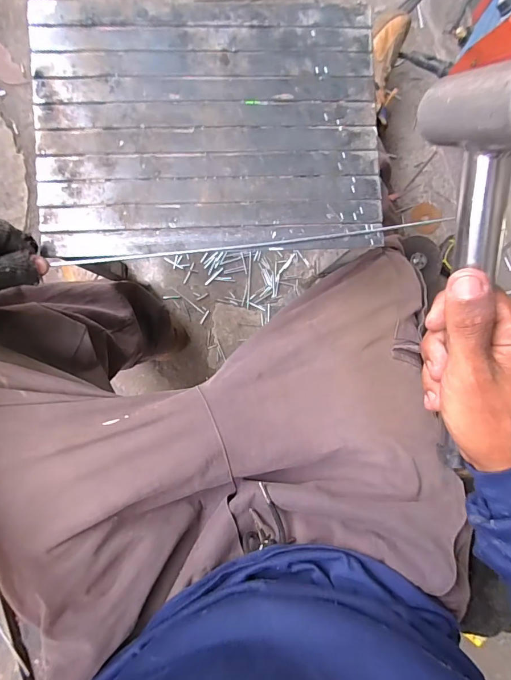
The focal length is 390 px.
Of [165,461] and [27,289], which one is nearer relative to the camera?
[165,461]

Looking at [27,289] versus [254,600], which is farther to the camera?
[27,289]

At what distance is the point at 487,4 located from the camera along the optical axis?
0.639m

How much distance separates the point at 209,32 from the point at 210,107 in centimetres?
7.7

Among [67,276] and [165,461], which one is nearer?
[165,461]

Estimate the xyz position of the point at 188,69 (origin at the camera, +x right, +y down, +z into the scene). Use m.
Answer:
(-0.067, -0.272, 0.392)

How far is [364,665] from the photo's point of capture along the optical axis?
259mm

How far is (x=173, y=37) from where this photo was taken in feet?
1.282

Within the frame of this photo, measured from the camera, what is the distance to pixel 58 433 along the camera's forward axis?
32.5 centimetres

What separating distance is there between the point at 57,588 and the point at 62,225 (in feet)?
1.056

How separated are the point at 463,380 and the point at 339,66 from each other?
354 mm

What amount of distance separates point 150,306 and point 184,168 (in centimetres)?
29.3

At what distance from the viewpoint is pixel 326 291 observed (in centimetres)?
48.9

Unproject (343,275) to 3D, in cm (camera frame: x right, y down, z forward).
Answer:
(11.4, -8.3, 50.6)

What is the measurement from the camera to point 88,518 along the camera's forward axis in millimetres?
322

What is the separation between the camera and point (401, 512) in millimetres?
364

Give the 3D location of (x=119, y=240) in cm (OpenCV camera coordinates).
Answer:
(-13.6, -10.0, 39.2)

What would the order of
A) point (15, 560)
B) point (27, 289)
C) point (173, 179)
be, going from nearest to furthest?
1. point (15, 560)
2. point (173, 179)
3. point (27, 289)

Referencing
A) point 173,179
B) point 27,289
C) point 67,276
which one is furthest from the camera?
point 67,276

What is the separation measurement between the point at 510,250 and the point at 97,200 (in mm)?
799

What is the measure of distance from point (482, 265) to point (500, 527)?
0.159 metres

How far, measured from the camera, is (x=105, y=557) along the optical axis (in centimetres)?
33.4

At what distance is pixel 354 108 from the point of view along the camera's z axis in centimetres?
40.4
